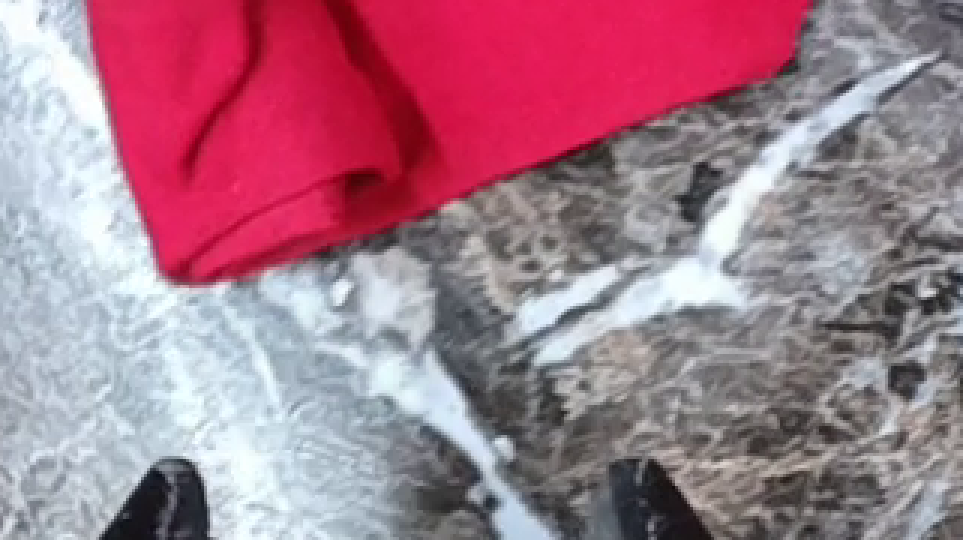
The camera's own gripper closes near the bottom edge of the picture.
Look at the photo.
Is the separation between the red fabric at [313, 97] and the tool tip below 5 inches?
Yes
